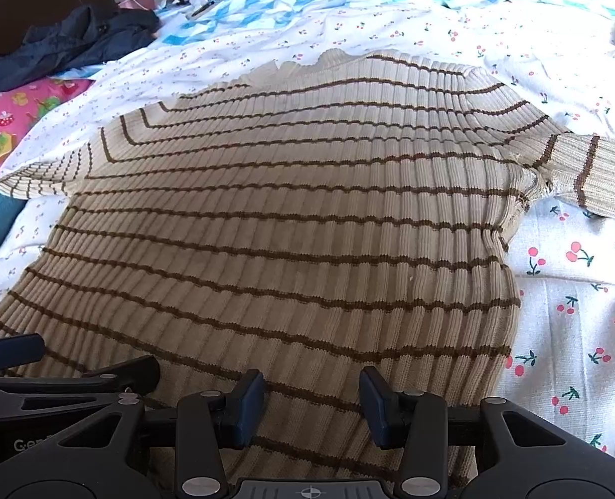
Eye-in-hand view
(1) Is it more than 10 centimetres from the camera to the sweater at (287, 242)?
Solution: yes
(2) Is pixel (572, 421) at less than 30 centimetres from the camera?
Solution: yes
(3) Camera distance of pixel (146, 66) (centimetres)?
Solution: Somewhere near 63.5 centimetres.
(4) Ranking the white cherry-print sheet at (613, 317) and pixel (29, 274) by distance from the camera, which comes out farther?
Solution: I think pixel (29, 274).
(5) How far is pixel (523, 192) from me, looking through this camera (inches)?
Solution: Around 7.5 inches.
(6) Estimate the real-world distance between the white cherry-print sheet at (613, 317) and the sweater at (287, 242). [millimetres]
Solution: roughly 190 millimetres
